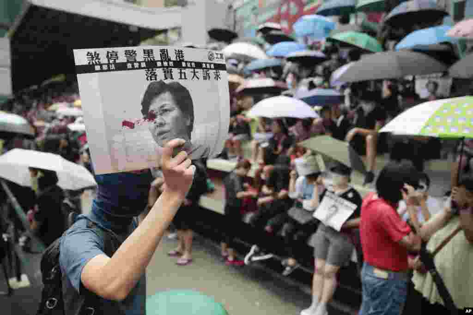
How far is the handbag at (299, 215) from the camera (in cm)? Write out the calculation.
Edges: (289, 208), (315, 220)
Real span: about 36.6 cm
Apparent span = sqrt((315 - 289)^2 + (220 - 208)^2) = 29 px
Focal length: about 340 px
Depth = focal length * real span / apparent span = 340 * 36.6 / 29 = 429.1 cm
